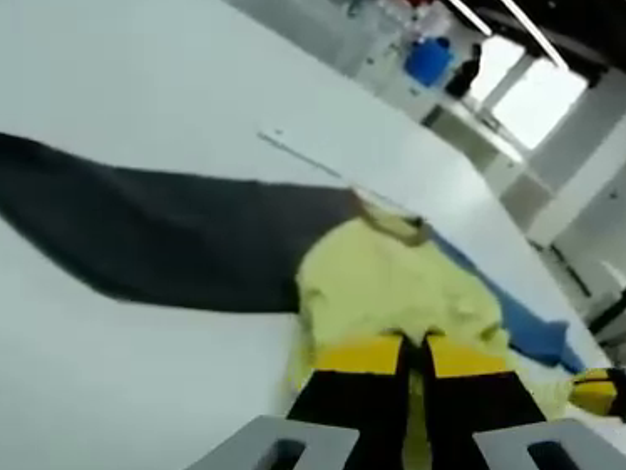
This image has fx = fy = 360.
**What is the depth value of the spot at 389,101?
A: 2.29 m
B: 3.95 m**
A

**Distance of the spot at 158,347 relative to the spot at 271,407?
A: 0.04 m
B: 0.16 m
C: 0.02 m
D: 0.07 m**
D

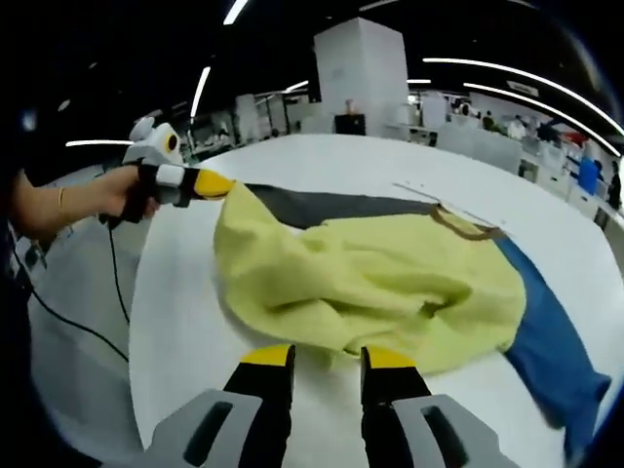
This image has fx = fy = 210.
**What is the depth value of the spot at 369,363?
A: 0.02 m
B: 0.08 m
C: 0.18 m
D: 0.04 m**
B

**Distance of the spot at 260,241 relative to the spot at 448,118?
A: 0.30 m
B: 0.61 m
C: 1.24 m
D: 2.52 m**
D

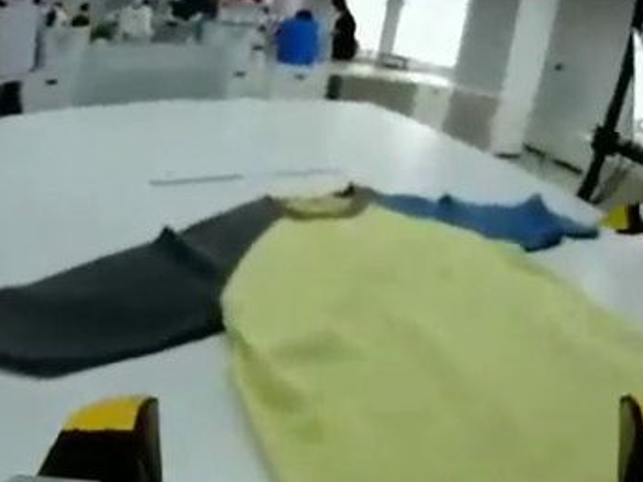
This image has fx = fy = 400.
**What is the depth value of the spot at 548,84?
A: 4.14 m
B: 0.90 m
C: 1.93 m
D: 0.42 m**
A

**Distance of the spot at 47,214 relative to the spot at 548,84?
A: 24.25 m
B: 51.93 m
C: 11.32 m
D: 5.29 m**
D

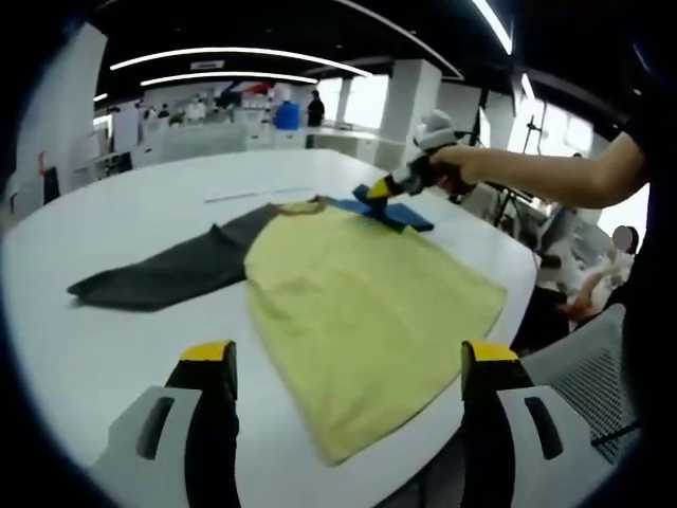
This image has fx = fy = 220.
**What is the depth value of the spot at 427,142?
A: 1.37 m
B: 0.31 m
C: 0.65 m
D: 0.15 m**
B

**Distance of the spot at 486,308 relative to the spot at 508,138?
A: 4.76 m
B: 3.12 m**
A

